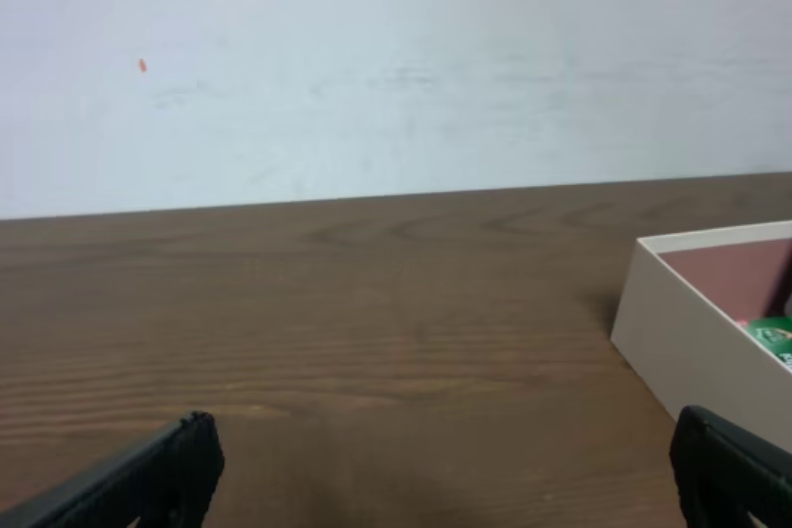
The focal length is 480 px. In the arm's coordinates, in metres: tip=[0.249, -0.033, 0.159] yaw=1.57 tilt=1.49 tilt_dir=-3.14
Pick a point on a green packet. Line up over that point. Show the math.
Green packet: pixel (785, 335)
Going straight down, the gripper lands: below the picture
Error right in the picture ≈ 0.246 m
Error up in the picture ≈ 0.193 m
Picture right, in the arm's axes = (cos(yaw), sin(yaw)) = (cos(1.57), sin(1.57)) = (0.001, 1.000)
Picture up, in the arm's axes = (-sin(yaw), cos(yaw)) = (-1.000, 0.001)
Move = error right * picture right + error up * picture up = 0.246 * (0.001, 1.000) + 0.193 * (-1.000, 0.001) = (-0.193, 0.246) m
Goal = tip + move = (0.249, -0.033) + (-0.193, 0.246) = (0.056, 0.213) m
Length of the move = sqrt((-0.193)^2 + 0.246^2) = 0.313 m
Lined up to begin with (within 0.02 m)? 0.313 >= 0.02, so no
